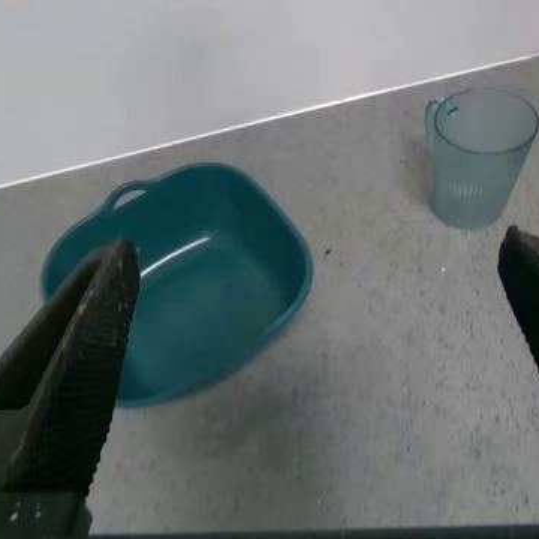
- the cup grasp width: 8 cm
- real length of the cup: 13 cm
